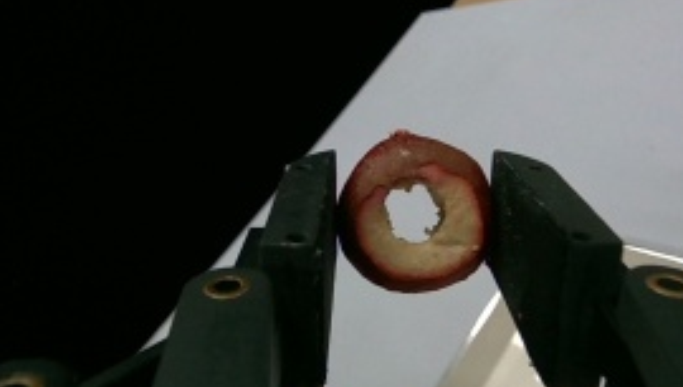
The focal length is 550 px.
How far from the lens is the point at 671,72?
0.300 m

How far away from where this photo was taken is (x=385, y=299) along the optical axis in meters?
0.345

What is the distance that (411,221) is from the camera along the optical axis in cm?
37.7

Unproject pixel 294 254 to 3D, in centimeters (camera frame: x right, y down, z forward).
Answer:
(-0.6, 0.7, 6.8)

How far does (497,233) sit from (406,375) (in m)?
0.225

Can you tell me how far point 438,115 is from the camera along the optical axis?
443mm

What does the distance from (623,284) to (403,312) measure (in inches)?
10.52

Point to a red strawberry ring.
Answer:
(406, 271)

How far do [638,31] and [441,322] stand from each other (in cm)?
22.5

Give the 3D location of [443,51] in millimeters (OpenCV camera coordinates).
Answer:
(97, -134, 508)

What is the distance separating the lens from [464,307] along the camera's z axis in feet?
0.975

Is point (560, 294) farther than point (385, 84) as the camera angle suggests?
No

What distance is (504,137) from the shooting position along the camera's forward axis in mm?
367

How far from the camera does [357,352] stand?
0.332m

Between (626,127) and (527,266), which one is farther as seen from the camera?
(626,127)

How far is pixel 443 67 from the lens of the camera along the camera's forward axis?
19.23 inches

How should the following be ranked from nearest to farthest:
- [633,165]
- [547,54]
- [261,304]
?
[261,304] < [633,165] < [547,54]
